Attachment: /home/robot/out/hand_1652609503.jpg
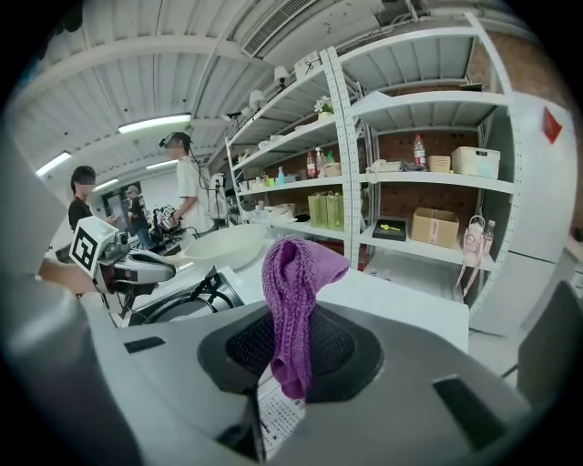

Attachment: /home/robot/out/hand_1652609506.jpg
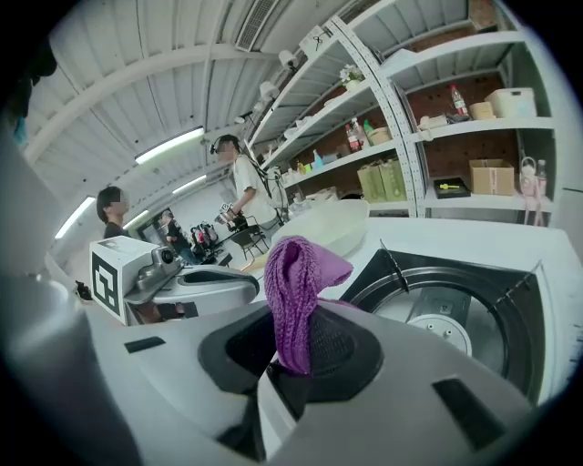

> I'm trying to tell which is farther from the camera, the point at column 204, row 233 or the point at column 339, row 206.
The point at column 204, row 233, I'd say.
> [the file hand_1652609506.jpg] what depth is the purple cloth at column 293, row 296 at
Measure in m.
Maybe 0.084 m.
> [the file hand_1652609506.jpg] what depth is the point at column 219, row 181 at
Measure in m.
Estimated at 5.053 m.
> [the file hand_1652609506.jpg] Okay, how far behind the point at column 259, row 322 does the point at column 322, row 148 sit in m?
Looks like 1.686 m.
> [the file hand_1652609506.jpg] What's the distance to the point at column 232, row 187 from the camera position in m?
The camera is 5.285 m from the point at column 232, row 187.
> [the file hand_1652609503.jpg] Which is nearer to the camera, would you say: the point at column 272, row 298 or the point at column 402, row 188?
The nearer one is the point at column 272, row 298.
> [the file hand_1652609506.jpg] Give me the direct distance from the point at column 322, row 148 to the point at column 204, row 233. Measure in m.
Roughly 4.205 m in a straight line.
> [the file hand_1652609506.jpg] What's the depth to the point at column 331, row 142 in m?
Estimated at 1.605 m.
